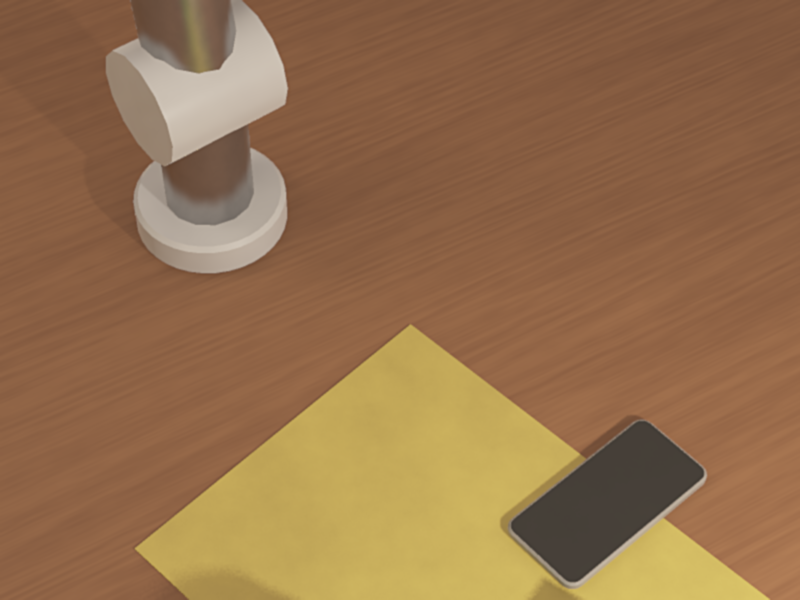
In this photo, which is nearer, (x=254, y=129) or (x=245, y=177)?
(x=245, y=177)

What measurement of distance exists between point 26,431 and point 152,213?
22.9 cm

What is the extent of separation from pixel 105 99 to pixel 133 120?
0.236m

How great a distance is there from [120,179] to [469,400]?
0.402m

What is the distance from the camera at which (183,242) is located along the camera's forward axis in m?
1.502

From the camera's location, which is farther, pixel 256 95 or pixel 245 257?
pixel 245 257

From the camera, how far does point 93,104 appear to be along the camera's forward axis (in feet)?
5.434

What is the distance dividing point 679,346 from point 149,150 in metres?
0.478

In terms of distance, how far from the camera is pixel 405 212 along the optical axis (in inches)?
61.92

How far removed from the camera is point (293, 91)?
1669 millimetres

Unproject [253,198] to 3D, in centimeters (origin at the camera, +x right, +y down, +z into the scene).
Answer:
(-13.0, -9.0, 153.5)

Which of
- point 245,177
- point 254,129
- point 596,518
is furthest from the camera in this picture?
point 254,129

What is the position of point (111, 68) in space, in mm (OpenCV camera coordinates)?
(-237, -190, 1419)

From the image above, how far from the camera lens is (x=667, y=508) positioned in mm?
1366

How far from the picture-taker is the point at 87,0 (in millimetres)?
1749

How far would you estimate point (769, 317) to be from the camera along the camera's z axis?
1.500m

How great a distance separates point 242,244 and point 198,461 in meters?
0.209

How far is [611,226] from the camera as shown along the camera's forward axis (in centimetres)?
156.4

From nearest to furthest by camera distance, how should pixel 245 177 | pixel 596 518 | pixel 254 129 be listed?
1. pixel 596 518
2. pixel 245 177
3. pixel 254 129

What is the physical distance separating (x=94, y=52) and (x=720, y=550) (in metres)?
0.786

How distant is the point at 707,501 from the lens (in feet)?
4.534

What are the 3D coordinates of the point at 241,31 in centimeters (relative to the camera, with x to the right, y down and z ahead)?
(-12.8, -21.7, 140.0)
